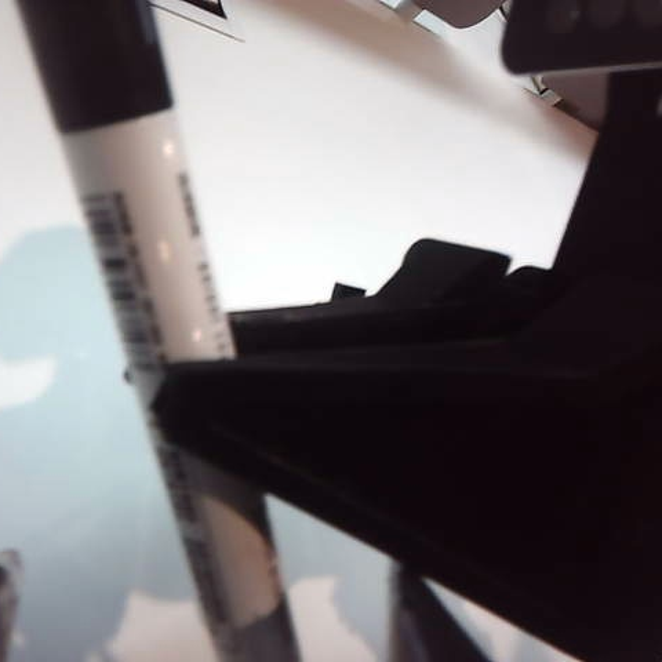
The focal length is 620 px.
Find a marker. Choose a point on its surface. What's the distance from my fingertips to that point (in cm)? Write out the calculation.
Where the fingertips would meet: at (196, 583), depth ≈ 9.5 cm
Marker: at (97, 47), depth ≈ 6.3 cm
Ahead = object depth - fingertip depth = 6.3 - 9.5 = -3.2 cm
Right of the fingertips ≈ -0.7 cm
Down from the fingertips ≈ -6.6 cm
Straight-line distance = sqrt(ahead^2 + right^2 + down^2) = sqrt((-3.2)^2 + (-0.7)^2 + (-6.6)^2) = 7.4 cm
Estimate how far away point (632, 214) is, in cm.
13.1
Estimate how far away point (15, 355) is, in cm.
21.0
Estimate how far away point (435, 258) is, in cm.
13.5
